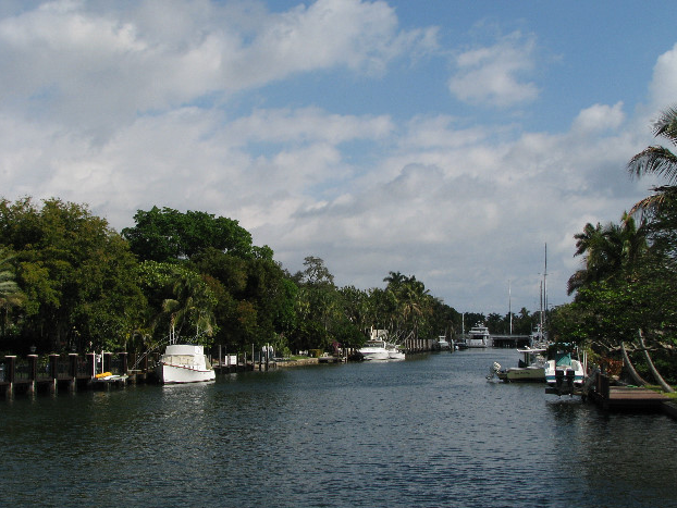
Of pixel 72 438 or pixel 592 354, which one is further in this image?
pixel 592 354

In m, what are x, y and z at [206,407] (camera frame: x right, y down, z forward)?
(-7.41, 8.60, 47.49)

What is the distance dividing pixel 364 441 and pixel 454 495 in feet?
35.9

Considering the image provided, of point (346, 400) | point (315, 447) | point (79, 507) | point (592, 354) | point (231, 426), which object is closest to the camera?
point (79, 507)

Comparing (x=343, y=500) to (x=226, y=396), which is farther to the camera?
(x=226, y=396)

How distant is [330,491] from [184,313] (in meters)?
55.1

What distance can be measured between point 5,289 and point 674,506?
148 ft

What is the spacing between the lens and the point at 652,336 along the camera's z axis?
38069 millimetres

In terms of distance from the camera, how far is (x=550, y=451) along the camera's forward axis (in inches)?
1118

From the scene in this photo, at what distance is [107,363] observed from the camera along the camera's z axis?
64.5m

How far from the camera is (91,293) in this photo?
60.5 meters

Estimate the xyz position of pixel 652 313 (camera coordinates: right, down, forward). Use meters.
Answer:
(9.74, 1.86, 26.34)

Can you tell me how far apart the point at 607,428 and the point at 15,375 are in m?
36.3

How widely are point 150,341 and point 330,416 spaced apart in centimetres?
3543

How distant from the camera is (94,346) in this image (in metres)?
66.0

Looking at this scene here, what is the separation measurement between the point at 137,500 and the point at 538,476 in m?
10.8

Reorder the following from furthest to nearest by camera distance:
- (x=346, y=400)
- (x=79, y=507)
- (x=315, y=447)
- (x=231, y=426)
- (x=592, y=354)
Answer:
1. (x=592, y=354)
2. (x=346, y=400)
3. (x=231, y=426)
4. (x=315, y=447)
5. (x=79, y=507)

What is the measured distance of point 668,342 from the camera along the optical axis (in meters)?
37.8

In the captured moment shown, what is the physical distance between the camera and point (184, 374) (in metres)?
69.3

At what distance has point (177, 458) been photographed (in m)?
27.6

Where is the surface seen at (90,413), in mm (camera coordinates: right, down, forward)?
(-12476, 8063, 42708)

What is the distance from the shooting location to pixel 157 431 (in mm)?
35341

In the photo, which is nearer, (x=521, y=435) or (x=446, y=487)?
(x=446, y=487)
